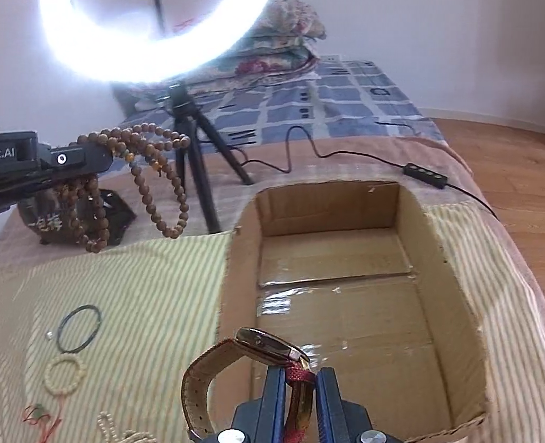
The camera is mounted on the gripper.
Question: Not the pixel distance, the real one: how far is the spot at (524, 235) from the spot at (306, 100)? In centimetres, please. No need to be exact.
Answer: roughly 77 cm

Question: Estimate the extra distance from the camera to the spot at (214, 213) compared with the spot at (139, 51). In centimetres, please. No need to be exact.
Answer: 11 cm, approximately.

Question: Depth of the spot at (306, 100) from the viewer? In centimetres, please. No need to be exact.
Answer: That's 90 cm.

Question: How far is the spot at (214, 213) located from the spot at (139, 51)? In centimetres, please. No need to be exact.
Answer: Around 23 cm, point to point.

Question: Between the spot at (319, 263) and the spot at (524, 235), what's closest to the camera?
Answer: The spot at (319, 263), I think.

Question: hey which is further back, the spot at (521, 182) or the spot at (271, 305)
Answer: The farther one is the spot at (521, 182).

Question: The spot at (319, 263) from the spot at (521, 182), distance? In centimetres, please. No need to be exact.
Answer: Roughly 116 cm.

